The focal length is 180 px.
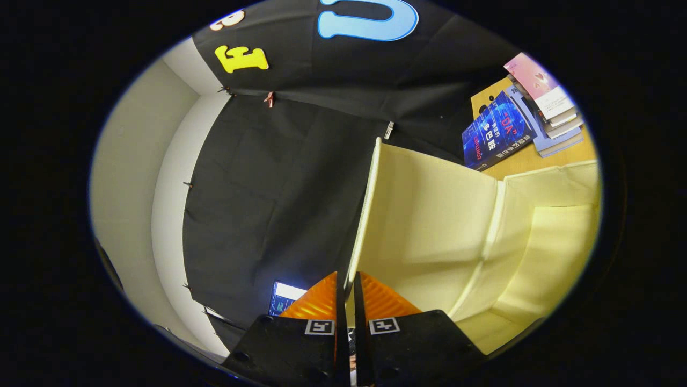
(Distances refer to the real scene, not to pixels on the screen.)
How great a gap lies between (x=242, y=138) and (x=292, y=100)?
1.388 ft

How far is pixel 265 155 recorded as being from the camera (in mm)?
892

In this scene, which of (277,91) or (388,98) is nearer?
(388,98)

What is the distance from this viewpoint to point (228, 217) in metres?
0.842

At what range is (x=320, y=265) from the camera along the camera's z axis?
0.851 m

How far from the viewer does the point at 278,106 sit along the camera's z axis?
923mm

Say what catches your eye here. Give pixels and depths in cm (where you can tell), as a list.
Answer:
- storage box (461, 226)
- black cloth wall (279, 177): 88.1 cm
- pale plain wall (134, 177)
- blue-covered book (496, 137)
- wooden desk (536, 161)
- lit screen (285, 296): 67.7 cm

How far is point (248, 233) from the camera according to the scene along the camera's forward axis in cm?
84.1

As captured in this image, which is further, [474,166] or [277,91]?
[277,91]

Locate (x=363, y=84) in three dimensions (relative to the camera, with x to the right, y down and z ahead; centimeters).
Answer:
(7.2, -65.2, 68.3)

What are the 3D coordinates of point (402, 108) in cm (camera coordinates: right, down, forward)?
(27.8, -55.0, 77.4)

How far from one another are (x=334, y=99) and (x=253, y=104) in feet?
1.958

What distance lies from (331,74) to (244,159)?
2.372 ft

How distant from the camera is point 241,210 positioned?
2.798ft

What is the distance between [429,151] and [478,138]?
20.34 inches

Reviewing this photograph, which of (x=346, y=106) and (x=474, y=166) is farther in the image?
(x=346, y=106)

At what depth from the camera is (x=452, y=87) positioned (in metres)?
0.515

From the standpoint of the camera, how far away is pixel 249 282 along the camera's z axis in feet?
2.669
